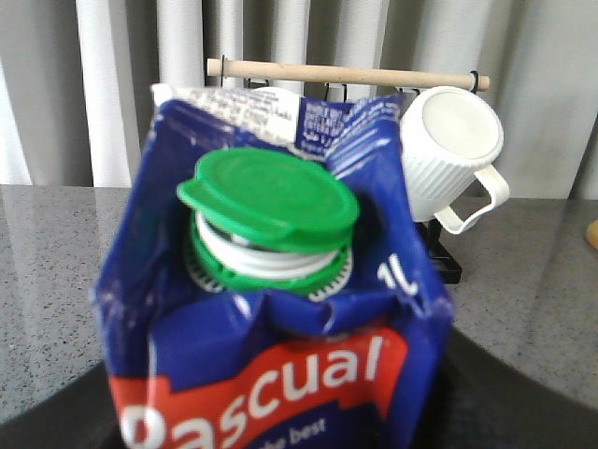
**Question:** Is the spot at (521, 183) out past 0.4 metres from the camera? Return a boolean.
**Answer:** true

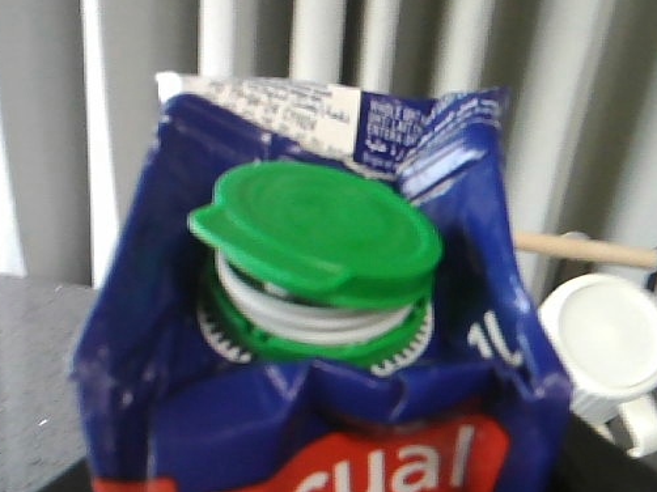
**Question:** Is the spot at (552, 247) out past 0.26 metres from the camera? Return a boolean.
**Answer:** true

